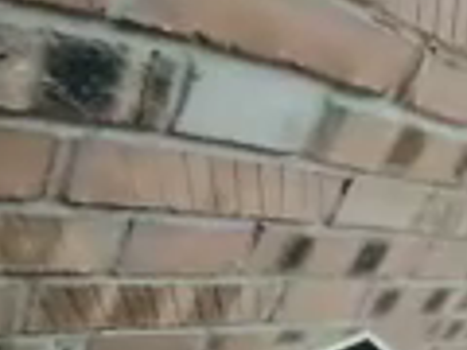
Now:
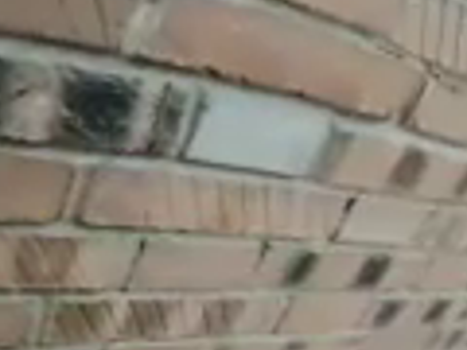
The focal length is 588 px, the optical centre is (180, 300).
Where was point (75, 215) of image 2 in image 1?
[60, 192]
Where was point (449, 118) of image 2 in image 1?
[447, 95]
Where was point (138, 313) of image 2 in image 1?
[127, 298]
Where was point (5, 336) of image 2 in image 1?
out of view
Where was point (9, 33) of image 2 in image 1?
out of view
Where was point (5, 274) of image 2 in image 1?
out of view
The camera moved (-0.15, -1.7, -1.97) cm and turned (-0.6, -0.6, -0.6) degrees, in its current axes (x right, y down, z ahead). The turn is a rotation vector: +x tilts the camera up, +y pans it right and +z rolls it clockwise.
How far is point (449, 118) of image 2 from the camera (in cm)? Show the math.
In image 1: (447, 95)
Lens distortion: too large to triangulate
Depth by eye ≈ 47.6 cm
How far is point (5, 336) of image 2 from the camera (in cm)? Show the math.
In image 1: out of view, so can't triangulate
Depth by eye ≈ 44.2 cm
